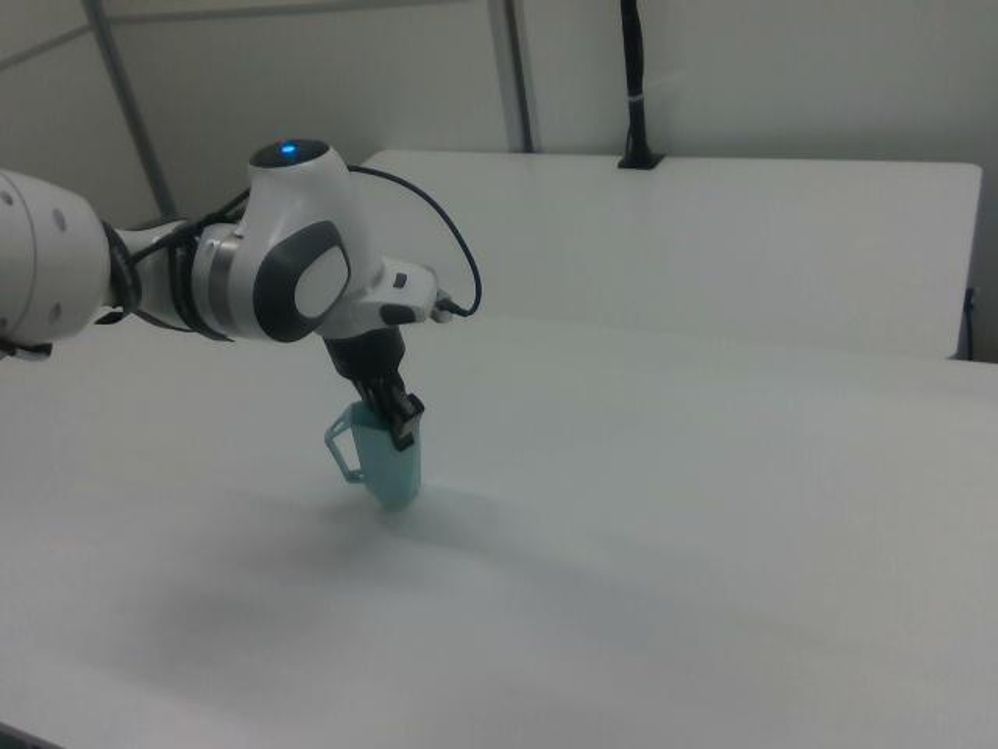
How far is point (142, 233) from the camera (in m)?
0.794
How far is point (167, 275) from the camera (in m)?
0.783
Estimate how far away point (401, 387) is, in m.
0.945
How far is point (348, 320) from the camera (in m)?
0.872
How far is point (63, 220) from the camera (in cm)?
56.3
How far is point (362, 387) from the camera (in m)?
0.978
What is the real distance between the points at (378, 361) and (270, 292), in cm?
18.7
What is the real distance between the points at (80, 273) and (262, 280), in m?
0.188
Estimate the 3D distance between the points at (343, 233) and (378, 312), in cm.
8.5
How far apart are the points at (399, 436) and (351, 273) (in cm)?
22.5
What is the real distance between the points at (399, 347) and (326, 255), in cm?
17.7
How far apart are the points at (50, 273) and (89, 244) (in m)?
0.036
